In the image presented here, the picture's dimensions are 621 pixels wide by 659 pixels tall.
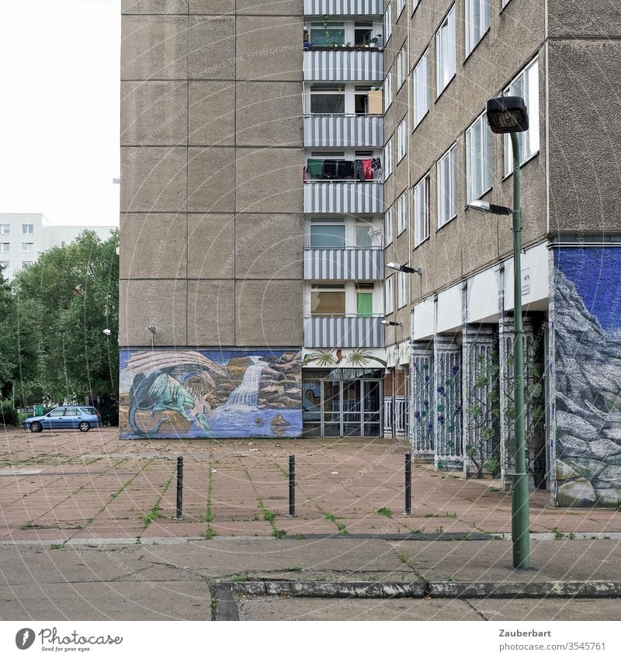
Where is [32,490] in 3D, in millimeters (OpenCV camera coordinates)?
(-5603, 3235, 19234)

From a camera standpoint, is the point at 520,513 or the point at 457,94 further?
the point at 457,94

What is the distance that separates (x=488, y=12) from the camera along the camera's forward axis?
19906 mm

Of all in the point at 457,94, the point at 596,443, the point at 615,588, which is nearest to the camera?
the point at 615,588

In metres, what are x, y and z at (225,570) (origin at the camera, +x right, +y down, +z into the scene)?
(-0.91, 2.58, 10.20)

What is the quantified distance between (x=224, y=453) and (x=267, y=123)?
664 inches

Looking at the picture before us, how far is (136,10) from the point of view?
4275 cm

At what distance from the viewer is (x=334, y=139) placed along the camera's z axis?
141 feet

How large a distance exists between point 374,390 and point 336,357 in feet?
9.27

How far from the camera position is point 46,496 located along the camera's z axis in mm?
17938

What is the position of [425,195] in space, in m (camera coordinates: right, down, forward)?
(3.22, -3.73, 26.69)

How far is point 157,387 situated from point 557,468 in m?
27.9

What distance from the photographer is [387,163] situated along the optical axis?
1654 inches

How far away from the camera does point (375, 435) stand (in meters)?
43.9

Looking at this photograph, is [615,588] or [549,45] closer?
[615,588]

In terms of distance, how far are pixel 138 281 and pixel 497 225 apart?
25000 mm

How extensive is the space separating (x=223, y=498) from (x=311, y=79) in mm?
29816

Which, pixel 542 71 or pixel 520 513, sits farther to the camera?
pixel 542 71

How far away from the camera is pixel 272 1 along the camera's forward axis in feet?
141

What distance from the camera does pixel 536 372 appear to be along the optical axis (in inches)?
730

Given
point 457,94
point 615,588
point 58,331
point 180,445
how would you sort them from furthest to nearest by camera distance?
1. point 58,331
2. point 180,445
3. point 457,94
4. point 615,588

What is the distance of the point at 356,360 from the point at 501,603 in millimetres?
33888

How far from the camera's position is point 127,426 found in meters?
41.5
